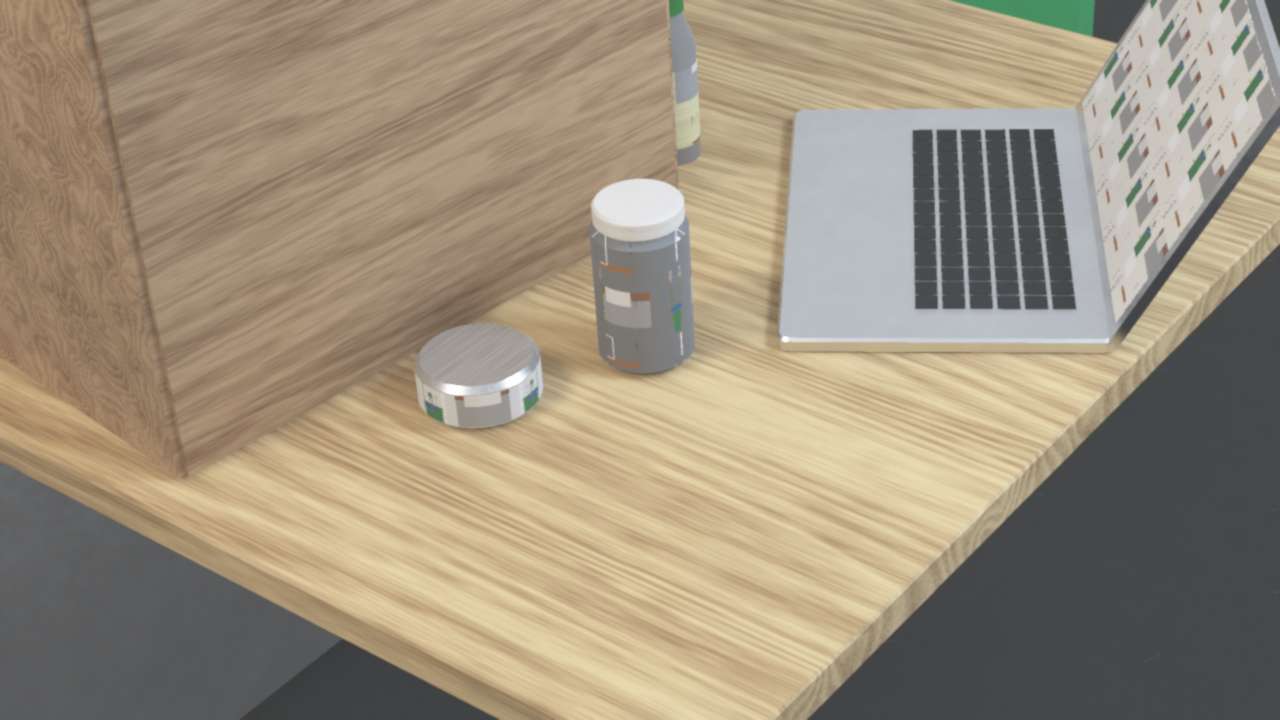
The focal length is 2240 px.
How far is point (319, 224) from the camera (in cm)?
146.7
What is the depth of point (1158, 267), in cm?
149.1
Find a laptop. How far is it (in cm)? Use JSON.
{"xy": [1026, 198], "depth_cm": 168.3}
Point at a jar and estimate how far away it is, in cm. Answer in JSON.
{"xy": [642, 276], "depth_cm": 148.7}
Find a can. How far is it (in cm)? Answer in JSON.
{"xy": [478, 376], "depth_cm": 148.6}
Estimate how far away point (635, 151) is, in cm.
166.4
